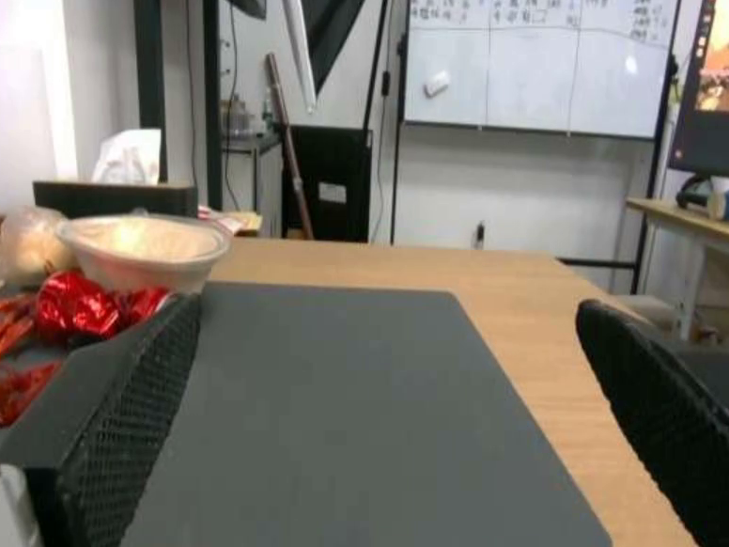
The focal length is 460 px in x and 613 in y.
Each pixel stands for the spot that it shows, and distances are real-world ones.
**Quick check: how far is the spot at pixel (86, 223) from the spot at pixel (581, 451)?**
54.8 centimeters

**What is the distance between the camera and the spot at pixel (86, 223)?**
52.9 centimeters

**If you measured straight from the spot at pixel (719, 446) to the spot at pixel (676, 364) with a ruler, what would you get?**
1.5 centimeters

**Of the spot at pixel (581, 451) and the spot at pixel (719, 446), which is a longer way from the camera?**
the spot at pixel (581, 451)

